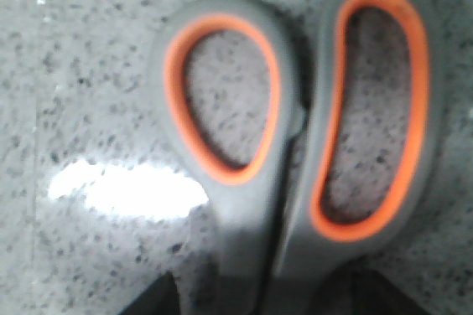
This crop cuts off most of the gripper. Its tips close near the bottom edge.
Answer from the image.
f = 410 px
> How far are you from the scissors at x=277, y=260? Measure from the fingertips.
That's about 0.012 m.
